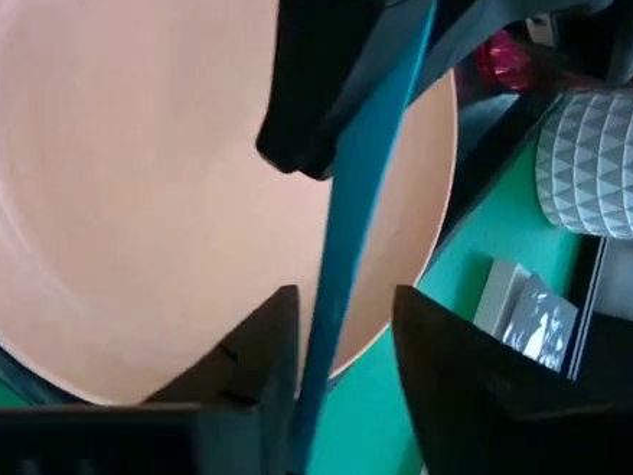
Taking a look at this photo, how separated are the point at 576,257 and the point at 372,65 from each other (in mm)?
465

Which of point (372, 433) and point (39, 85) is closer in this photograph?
point (39, 85)

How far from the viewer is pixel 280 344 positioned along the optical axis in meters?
0.076

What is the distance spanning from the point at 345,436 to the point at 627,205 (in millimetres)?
267

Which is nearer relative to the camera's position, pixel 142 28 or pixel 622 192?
pixel 142 28

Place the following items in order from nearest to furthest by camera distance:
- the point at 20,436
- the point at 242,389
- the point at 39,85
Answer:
the point at 20,436 < the point at 242,389 < the point at 39,85

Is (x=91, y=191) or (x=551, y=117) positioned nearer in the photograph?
(x=91, y=191)

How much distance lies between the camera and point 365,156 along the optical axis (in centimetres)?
8.4

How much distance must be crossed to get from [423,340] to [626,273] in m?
3.101

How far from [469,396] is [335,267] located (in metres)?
0.033

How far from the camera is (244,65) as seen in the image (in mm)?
215

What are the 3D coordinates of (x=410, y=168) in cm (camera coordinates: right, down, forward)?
(5.2, -3.9, 26.4)

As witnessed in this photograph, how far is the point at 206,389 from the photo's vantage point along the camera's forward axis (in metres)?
0.062

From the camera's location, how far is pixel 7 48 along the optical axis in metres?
0.156

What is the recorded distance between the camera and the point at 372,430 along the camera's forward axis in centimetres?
31.5

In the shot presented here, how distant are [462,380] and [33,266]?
15.5cm

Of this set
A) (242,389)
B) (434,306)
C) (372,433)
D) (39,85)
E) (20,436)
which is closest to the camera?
(20,436)

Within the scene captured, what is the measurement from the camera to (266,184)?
9.07 inches

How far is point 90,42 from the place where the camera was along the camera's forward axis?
174mm

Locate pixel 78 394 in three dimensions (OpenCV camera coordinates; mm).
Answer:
(-84, 55, 165)

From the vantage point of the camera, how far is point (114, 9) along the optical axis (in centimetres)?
17.7

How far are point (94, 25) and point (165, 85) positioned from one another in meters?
0.033

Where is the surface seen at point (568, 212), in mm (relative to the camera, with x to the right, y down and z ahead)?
(211, -21, 395)
